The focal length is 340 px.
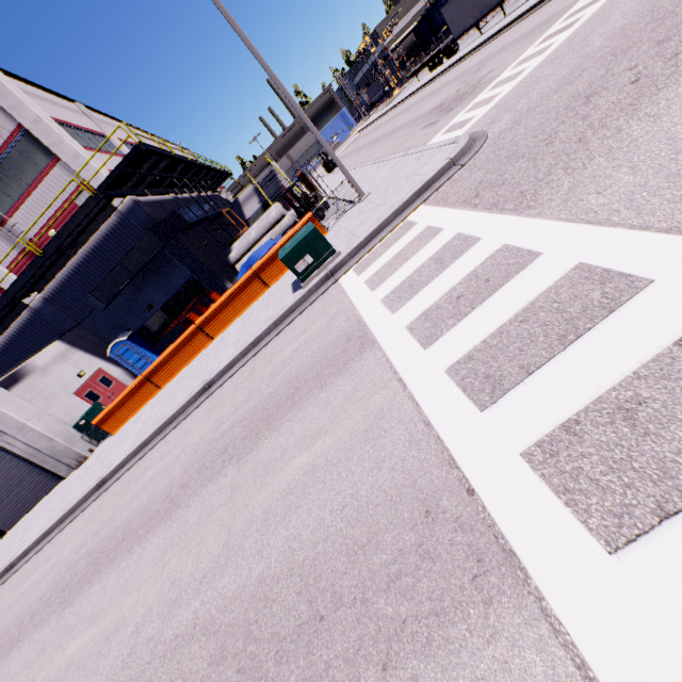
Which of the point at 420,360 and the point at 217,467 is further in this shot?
the point at 217,467

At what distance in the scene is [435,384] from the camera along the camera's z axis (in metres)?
3.96

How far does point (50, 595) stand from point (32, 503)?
1241 cm

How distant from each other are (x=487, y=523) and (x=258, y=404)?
17.6ft

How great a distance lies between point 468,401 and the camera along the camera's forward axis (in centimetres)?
346

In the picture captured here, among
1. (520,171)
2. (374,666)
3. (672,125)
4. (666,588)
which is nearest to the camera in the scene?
(666,588)

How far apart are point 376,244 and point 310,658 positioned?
8158 mm

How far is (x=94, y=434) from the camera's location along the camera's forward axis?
632 inches

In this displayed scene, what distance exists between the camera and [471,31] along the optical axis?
36562 millimetres

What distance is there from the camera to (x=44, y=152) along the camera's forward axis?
17469mm

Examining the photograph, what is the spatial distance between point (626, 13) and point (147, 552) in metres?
15.5

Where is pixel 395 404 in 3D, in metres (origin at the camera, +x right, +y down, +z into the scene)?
(0.67, 0.78, 4.18)

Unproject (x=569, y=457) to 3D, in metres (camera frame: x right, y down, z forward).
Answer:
(1.67, 0.85, 2.49)

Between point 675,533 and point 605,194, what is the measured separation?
3940 mm

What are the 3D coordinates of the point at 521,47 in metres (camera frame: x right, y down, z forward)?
(7.31, -11.88, 13.80)

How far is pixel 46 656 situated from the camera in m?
5.89

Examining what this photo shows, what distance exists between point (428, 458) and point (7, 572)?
1665 cm

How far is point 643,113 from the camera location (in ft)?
15.8

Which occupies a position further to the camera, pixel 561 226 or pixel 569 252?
pixel 561 226

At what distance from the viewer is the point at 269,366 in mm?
8305

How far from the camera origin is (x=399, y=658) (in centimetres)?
236

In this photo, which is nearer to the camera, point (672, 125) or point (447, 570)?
point (447, 570)

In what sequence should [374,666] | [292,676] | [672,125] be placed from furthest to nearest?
1. [672,125]
2. [292,676]
3. [374,666]
